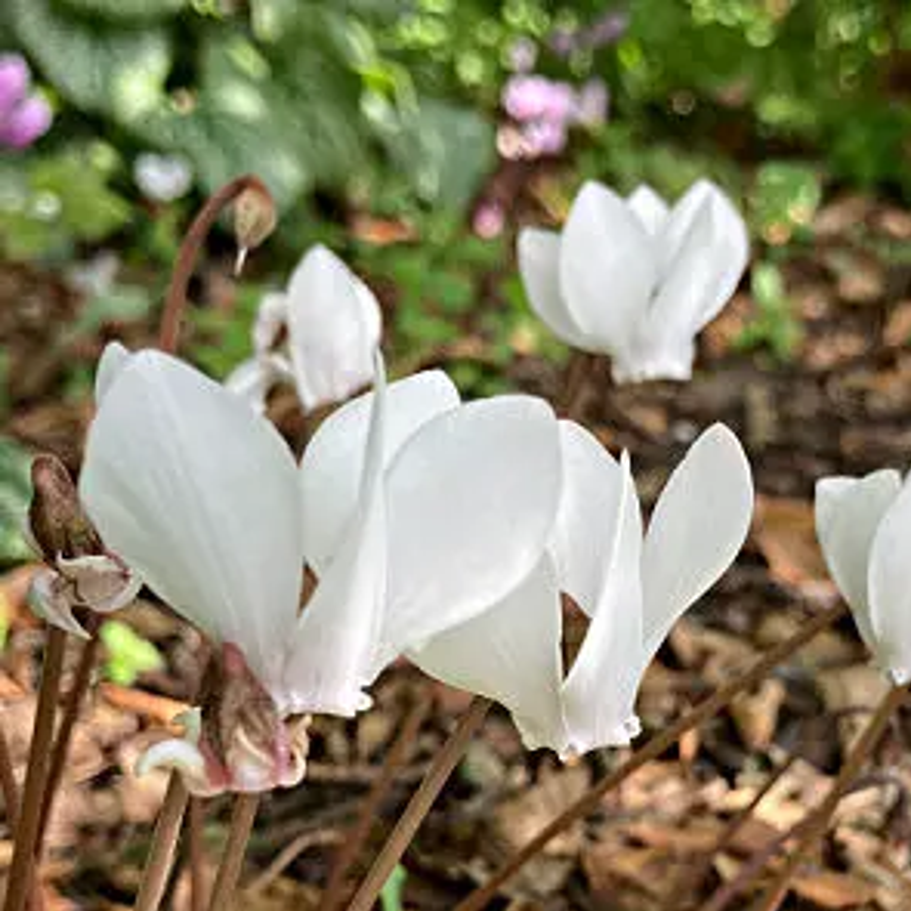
The overall length of the white flower petal @ 347,597 works out to 2.8 centimeters.
The estimated length of the white cyclamen flower @ 341,517 is 3.7 centimeters.
